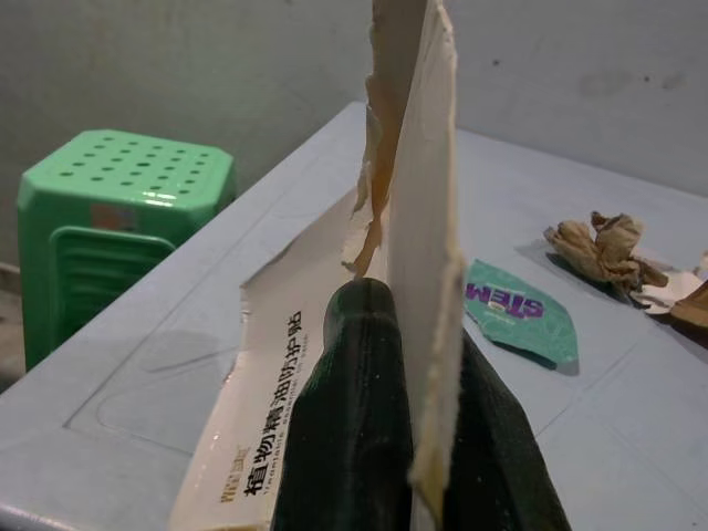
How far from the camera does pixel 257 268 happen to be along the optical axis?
274mm

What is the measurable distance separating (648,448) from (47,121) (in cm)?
109.5

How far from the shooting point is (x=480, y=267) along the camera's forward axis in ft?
1.078

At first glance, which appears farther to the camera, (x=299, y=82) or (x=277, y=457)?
(x=299, y=82)

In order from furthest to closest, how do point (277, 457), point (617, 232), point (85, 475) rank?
point (617, 232) > point (85, 475) > point (277, 457)

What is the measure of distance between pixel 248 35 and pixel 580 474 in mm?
842

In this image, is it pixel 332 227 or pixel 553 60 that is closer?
pixel 332 227

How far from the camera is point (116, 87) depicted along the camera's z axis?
85.4cm

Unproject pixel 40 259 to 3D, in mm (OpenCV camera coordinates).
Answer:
(-452, -12, 633)

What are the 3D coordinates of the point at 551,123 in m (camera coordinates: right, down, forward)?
(0.362, -0.272, 0.844)

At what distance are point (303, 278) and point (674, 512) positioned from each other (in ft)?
0.610

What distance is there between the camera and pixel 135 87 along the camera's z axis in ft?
2.790

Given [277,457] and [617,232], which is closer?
[277,457]

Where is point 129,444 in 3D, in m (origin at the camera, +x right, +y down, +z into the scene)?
(-0.084, 0.065, 0.164)

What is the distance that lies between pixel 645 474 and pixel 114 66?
3.235 ft

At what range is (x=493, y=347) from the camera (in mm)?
256

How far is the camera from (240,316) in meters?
0.235

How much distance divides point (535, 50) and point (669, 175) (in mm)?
350

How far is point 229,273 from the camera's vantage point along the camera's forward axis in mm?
263

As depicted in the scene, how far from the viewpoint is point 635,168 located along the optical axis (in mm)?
854

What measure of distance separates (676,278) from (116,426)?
1.375 ft

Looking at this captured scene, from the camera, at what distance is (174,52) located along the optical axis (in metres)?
0.819

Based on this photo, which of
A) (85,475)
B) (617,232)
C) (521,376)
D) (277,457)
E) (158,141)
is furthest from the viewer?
(158,141)
